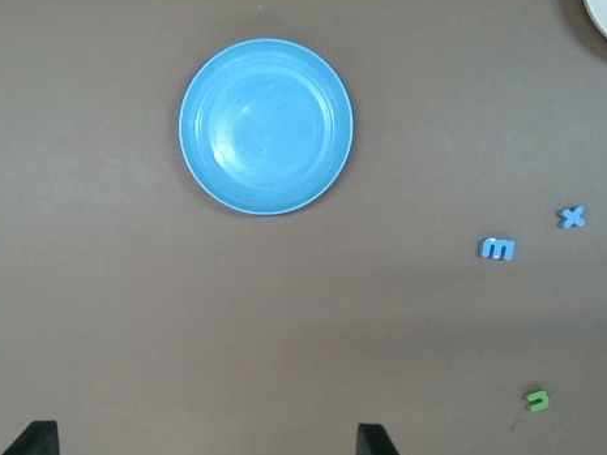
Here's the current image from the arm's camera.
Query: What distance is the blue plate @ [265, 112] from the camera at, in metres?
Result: 0.597 metres
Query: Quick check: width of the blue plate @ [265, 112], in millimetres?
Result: 198 millimetres
